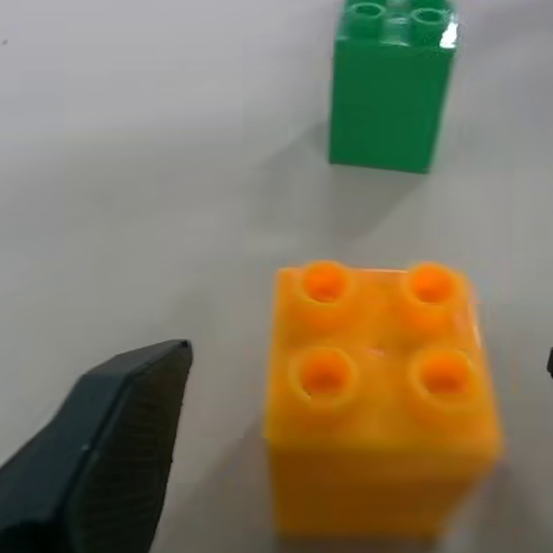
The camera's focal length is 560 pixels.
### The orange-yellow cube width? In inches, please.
about 1.3in

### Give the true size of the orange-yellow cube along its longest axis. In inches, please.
about 1.9in

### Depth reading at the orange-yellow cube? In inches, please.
about 3.2in

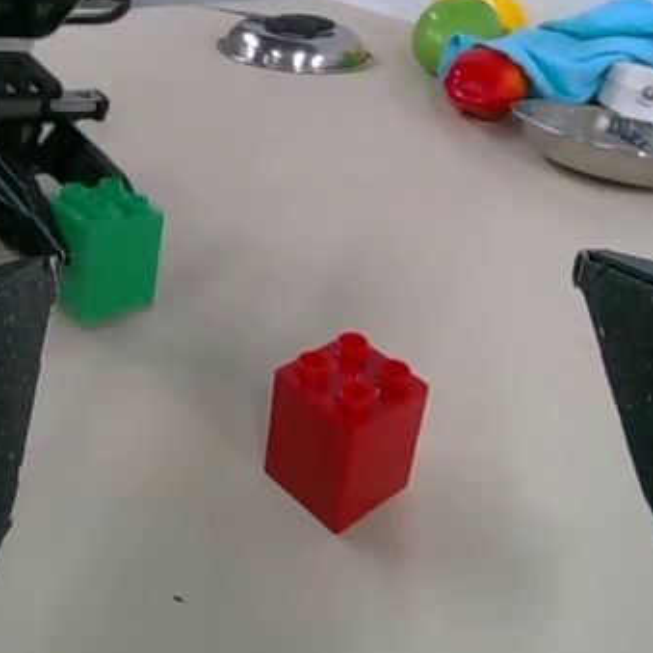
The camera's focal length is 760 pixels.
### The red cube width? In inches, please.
about 2.1in

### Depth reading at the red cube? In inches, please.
about 8.1in

